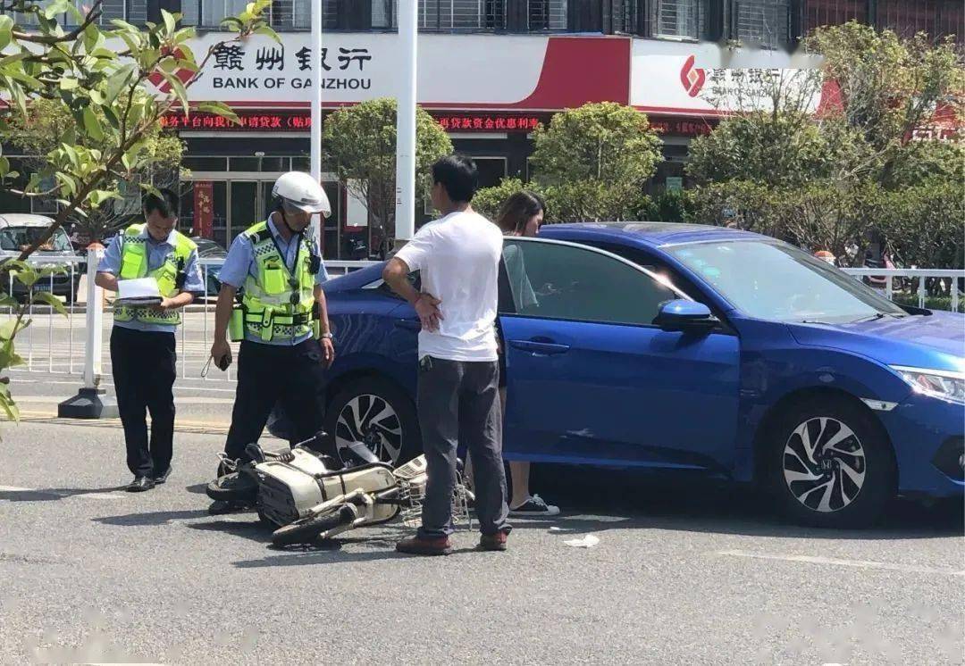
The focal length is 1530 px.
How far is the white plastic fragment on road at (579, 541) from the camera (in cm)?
730.1
